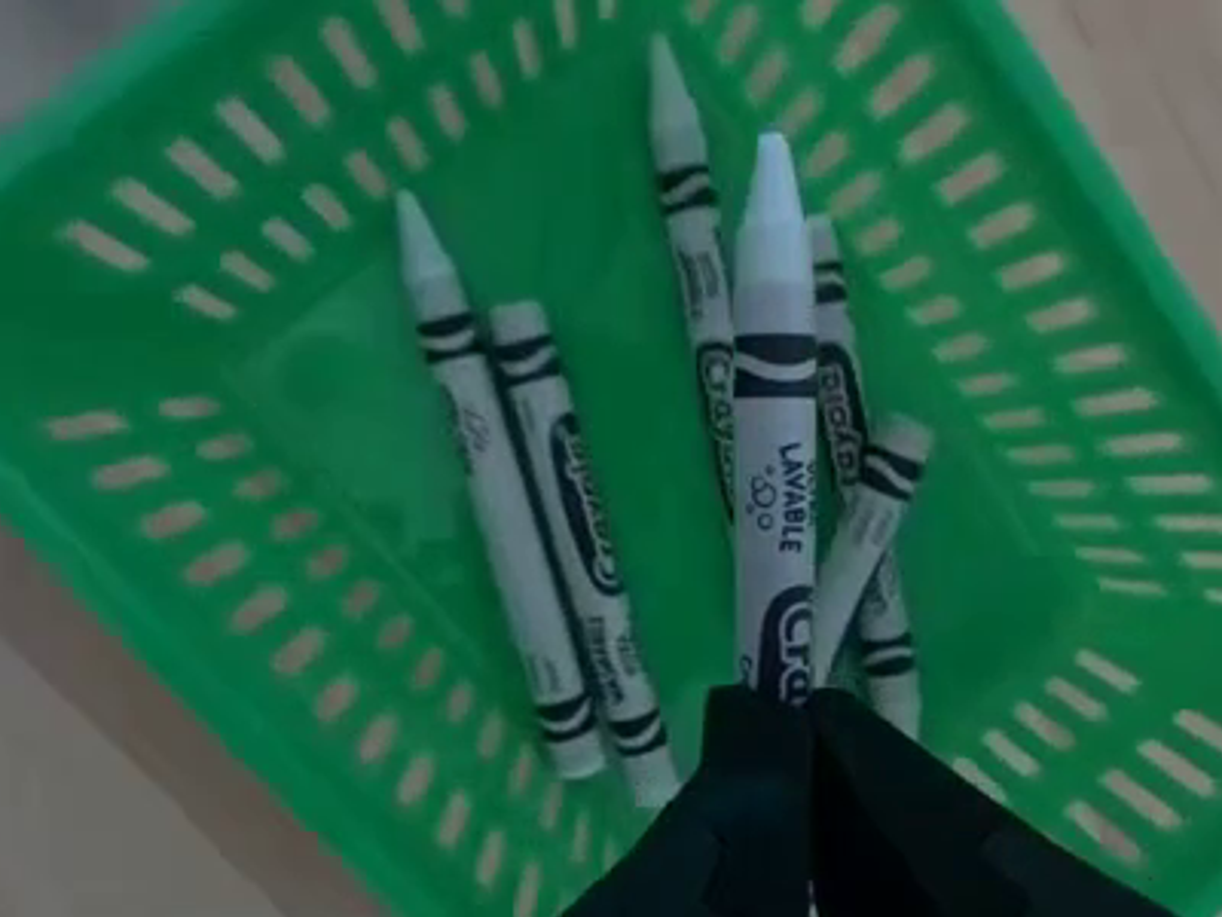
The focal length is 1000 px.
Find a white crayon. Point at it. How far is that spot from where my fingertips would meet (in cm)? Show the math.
Where the fingertips would meet: pixel (812, 727), depth ≈ 10.9 cm
White crayon: pixel (453, 353), depth ≈ 14.7 cm
Ahead = object depth − fingertip depth = 14.7 − 10.9 = 3.8 cm
Right of the fingertips ≈ -4.9 cm
Down from the fingertips ≈ -4.9 cm
Distance = √(ahead² + right² + down²) = √(3.8² + (-4.9)² + (-4.9)²) = 7.9 cm
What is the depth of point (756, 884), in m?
0.064
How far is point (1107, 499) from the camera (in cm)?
15.0
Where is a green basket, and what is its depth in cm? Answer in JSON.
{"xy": [129, 319], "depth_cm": 12.4}
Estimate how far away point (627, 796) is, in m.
0.161
